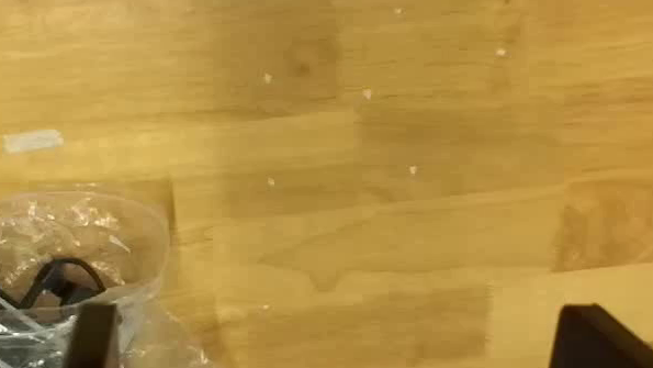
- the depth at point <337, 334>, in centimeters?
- 64.5cm
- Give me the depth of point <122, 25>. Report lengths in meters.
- 0.535m
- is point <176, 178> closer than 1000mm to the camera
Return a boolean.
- true
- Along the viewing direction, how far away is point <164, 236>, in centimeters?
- 59.0cm
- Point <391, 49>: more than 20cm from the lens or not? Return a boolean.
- true
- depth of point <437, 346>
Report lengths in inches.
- 26.1in
